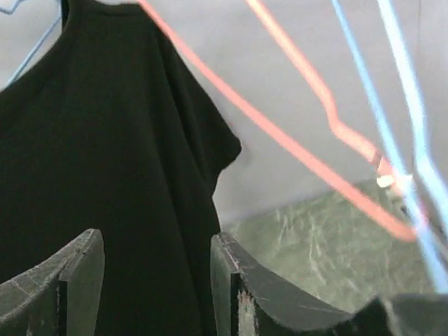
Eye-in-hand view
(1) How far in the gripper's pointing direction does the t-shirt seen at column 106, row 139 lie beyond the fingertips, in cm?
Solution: Something like 16.7 cm.
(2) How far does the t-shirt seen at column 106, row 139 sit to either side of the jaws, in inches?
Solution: Should be 2.0 in left.
